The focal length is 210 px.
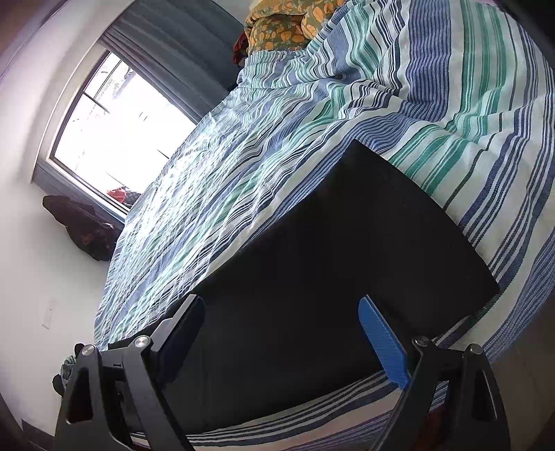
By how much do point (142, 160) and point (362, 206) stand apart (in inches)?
140.88

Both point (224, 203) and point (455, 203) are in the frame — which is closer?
point (455, 203)

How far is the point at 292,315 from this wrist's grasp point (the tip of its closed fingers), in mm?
17

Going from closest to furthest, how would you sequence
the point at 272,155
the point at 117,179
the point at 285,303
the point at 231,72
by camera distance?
the point at 285,303 < the point at 272,155 < the point at 231,72 < the point at 117,179

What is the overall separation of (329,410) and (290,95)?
593mm

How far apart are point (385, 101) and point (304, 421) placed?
0.315 metres

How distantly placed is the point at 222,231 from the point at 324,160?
0.160 metres

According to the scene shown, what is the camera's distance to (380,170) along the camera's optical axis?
0.125 metres

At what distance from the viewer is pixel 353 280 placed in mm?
120

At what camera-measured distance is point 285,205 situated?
21.7 cm

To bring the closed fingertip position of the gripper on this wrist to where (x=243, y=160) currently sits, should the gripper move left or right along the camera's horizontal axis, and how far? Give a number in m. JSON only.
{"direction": "left", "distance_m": 0.081}

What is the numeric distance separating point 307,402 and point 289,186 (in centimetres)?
19.9

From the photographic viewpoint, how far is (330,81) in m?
0.274

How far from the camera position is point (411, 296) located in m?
0.094

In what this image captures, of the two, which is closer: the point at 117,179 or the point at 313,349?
the point at 313,349

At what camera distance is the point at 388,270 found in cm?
10.8

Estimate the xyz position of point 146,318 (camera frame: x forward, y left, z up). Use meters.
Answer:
(0.341, 0.271, -0.159)

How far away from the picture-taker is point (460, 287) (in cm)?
7.7

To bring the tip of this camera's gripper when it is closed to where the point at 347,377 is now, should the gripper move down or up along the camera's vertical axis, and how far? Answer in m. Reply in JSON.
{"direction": "down", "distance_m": 0.043}

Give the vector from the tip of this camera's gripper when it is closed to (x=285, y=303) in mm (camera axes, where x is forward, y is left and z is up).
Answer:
(13, -1, -7)

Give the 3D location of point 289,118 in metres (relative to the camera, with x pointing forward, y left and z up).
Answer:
(0.357, -0.013, 0.229)

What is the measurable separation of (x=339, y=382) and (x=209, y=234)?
0.276 meters

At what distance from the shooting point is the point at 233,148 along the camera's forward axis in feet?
1.708

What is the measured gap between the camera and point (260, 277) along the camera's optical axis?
0.164 metres

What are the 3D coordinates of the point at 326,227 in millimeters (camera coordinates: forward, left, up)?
(144, -31, 8)

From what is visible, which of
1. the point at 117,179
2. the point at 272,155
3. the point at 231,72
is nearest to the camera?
the point at 272,155

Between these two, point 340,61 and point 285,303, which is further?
point 340,61
